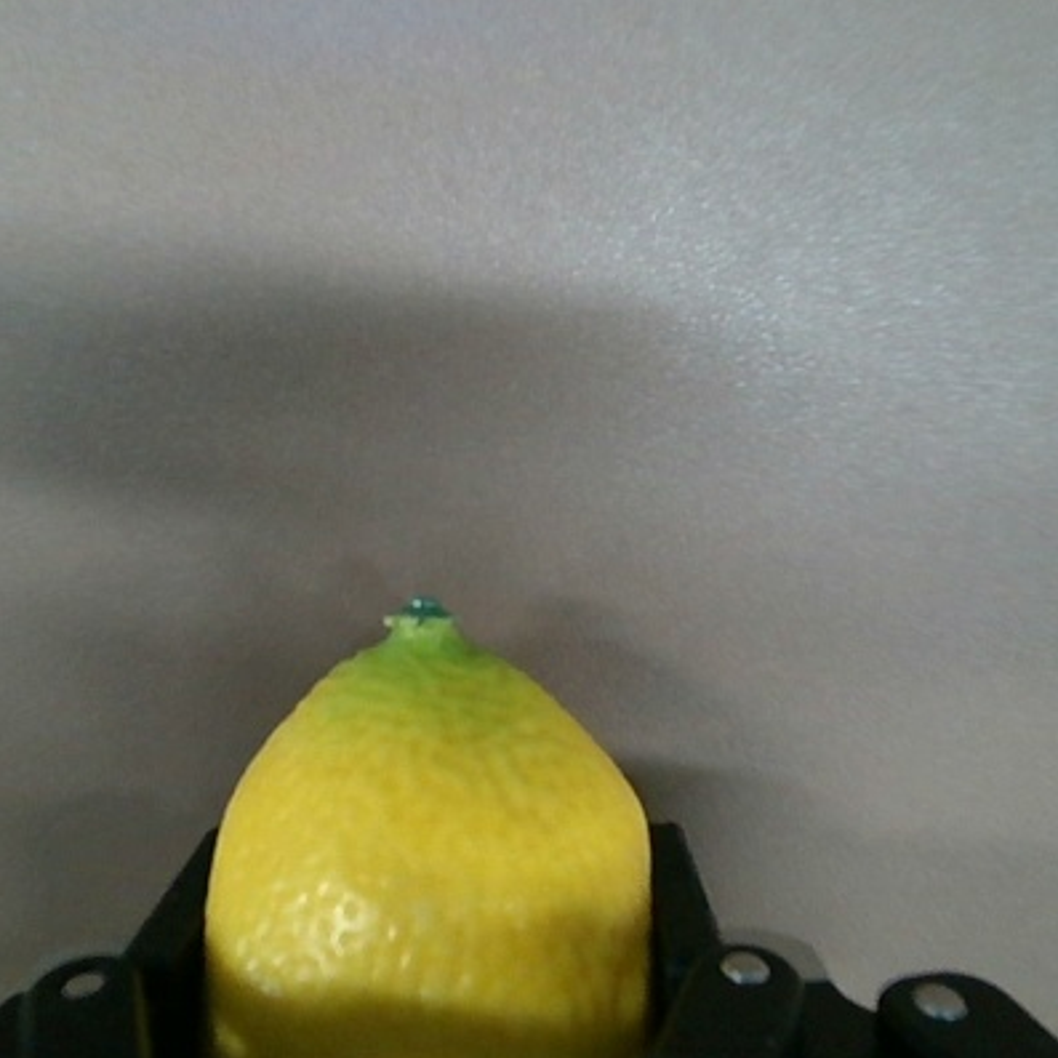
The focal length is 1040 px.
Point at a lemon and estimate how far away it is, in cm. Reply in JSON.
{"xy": [427, 907], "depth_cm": 10.7}
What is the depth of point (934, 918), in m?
0.168
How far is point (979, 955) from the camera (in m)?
0.169
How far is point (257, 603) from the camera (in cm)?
16.2
